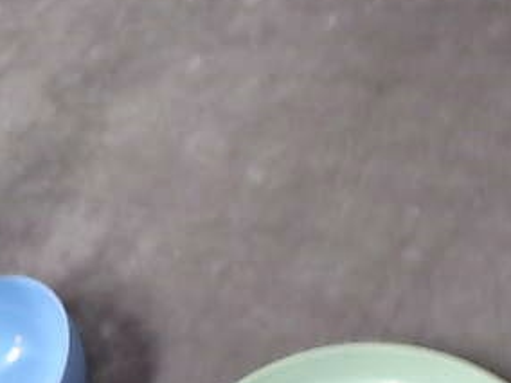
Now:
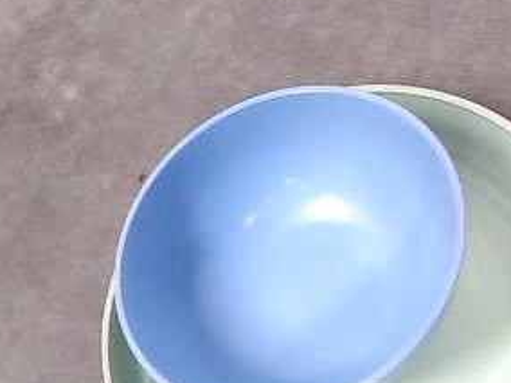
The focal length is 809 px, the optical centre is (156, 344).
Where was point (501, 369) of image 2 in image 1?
out of view
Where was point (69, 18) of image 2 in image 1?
[109, 263]
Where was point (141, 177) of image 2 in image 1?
out of view
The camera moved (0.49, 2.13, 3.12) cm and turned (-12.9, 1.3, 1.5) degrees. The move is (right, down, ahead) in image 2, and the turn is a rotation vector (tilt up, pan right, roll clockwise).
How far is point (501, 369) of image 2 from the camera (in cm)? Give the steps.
Same point in image 1: out of view, so can't triangulate
Depth ≈ 31.1 cm
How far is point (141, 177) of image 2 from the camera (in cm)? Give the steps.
Same point in image 1: out of view, so can't triangulate
Depth ≈ 41.8 cm
